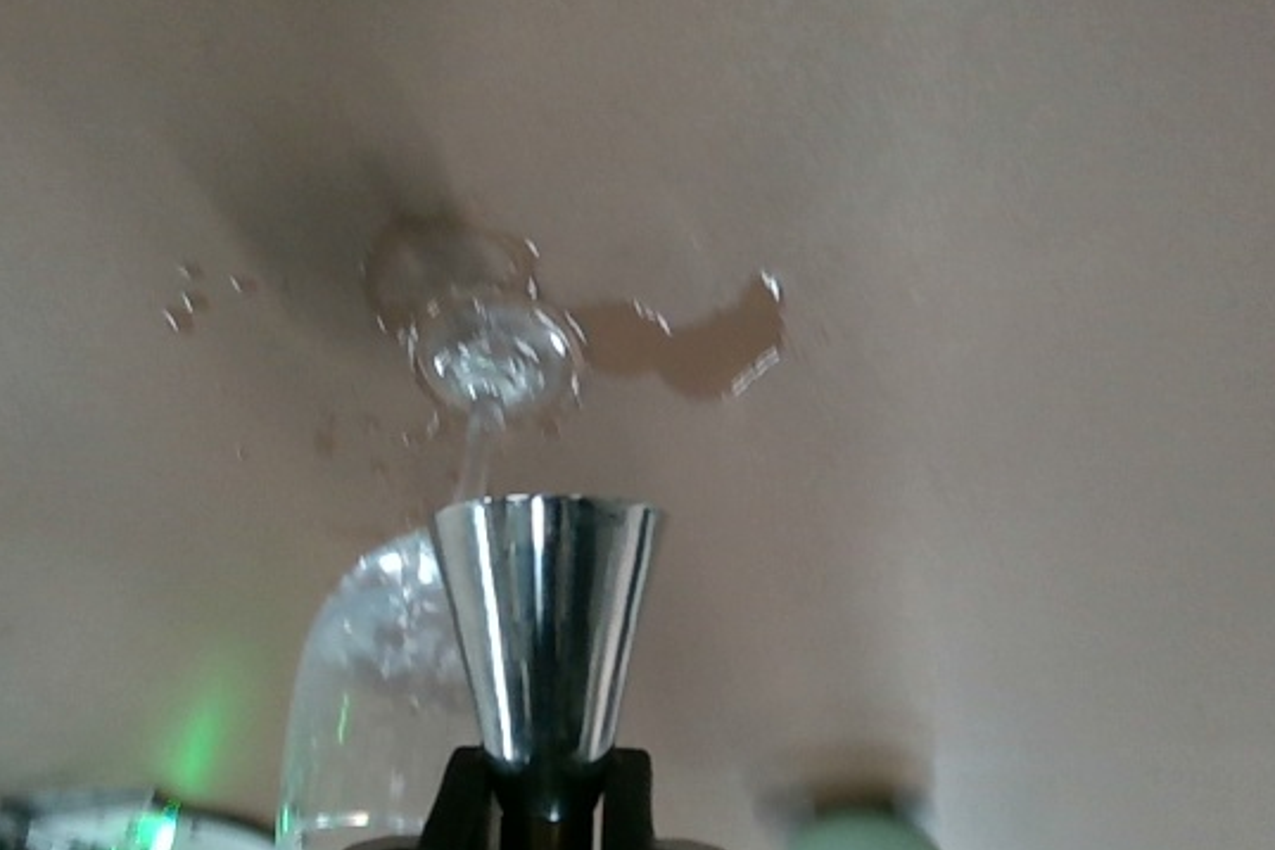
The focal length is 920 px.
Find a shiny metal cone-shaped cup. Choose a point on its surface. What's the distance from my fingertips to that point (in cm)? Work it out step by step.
Where the fingertips would meet: pixel (548, 837), depth: about 16.4 cm
Shiny metal cone-shaped cup: pixel (542, 573), depth: about 13.8 cm
Ahead = object depth - fingertip depth = 13.8 - 16.4 = -2.6 cm
Right of the fingertips: about 0.1 cm
Down from the fingertips: about -5.0 cm
Total distance = sqrt(ahead^2 + right^2 + down^2) = sqrt((-2.6)^2 + 0.1^2 + (-5.0)^2) = 5.6 cm
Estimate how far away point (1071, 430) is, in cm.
37.3
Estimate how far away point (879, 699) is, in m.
0.55
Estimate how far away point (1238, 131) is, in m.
0.27
